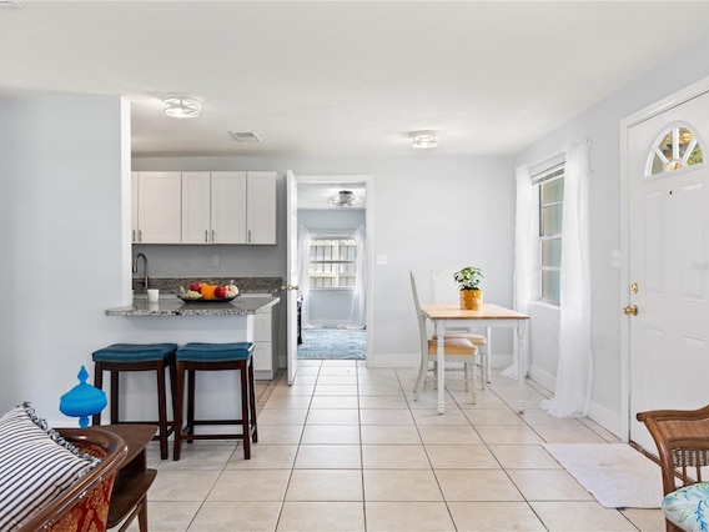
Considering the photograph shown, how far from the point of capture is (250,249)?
18.6 ft

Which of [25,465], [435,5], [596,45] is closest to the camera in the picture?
[25,465]

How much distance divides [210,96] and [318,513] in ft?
9.20

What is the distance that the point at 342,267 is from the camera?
10.1m

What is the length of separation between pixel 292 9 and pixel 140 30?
83cm

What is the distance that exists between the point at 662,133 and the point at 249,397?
10.1 feet

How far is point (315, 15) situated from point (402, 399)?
321 centimetres

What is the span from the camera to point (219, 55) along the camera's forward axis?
9.35 ft

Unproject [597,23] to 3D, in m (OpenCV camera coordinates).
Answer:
(1.20, -1.20, 2.53)

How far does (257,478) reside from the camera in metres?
2.82

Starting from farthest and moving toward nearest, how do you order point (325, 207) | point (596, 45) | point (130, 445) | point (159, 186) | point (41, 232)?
point (325, 207) > point (159, 186) > point (41, 232) > point (596, 45) > point (130, 445)

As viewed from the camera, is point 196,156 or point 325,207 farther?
point 325,207

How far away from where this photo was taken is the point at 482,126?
4.48 m

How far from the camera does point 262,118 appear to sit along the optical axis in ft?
13.5

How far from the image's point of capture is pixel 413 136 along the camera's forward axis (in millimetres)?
4702

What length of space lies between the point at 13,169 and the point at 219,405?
87.1 inches

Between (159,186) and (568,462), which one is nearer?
(568,462)

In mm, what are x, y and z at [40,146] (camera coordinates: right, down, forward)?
(-2217, -842, 3469)

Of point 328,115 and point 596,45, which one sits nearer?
point 596,45

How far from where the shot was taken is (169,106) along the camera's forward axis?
3.60 m

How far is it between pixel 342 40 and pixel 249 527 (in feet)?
8.07

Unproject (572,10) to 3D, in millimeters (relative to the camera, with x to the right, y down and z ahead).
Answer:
(1020, -1198, 2393)

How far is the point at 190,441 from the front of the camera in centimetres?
324
